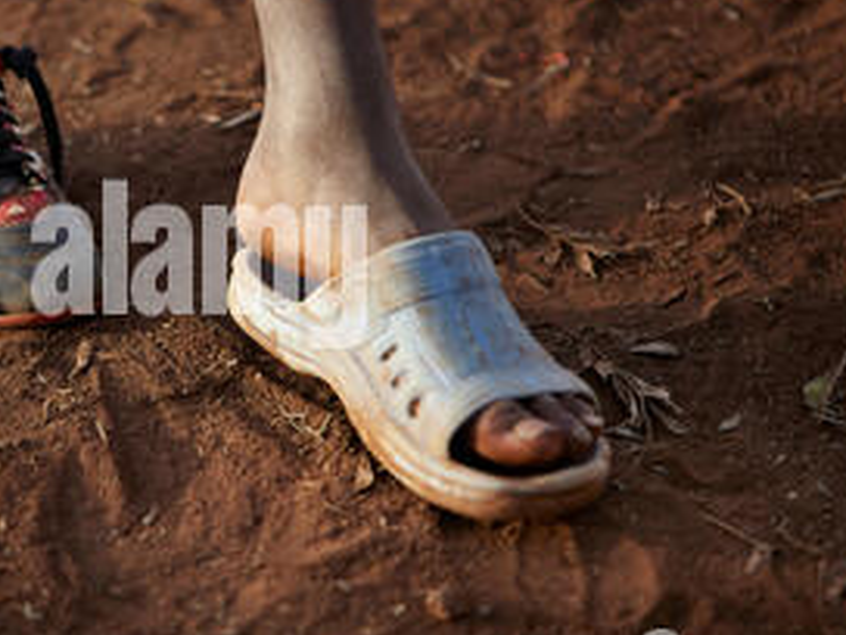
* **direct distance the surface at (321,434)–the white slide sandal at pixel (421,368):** 7.4 cm.
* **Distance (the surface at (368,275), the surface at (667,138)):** 31.6 cm.
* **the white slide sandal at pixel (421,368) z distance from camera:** 76.4 cm.
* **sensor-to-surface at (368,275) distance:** 78.5 cm.
